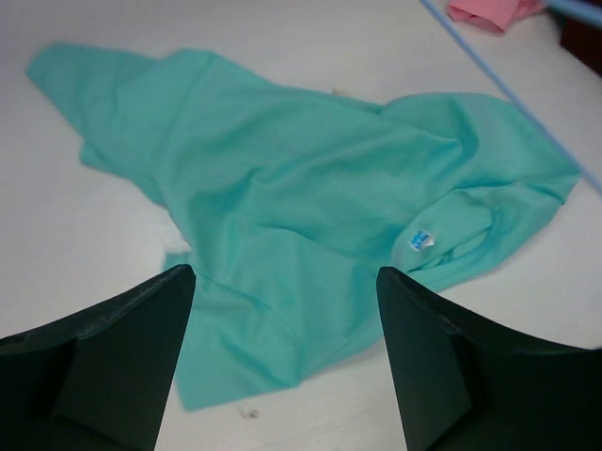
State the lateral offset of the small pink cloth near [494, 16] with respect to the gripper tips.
right: 23.3 centimeters
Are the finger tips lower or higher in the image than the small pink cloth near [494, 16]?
lower
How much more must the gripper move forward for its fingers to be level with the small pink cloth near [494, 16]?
38.2 centimeters
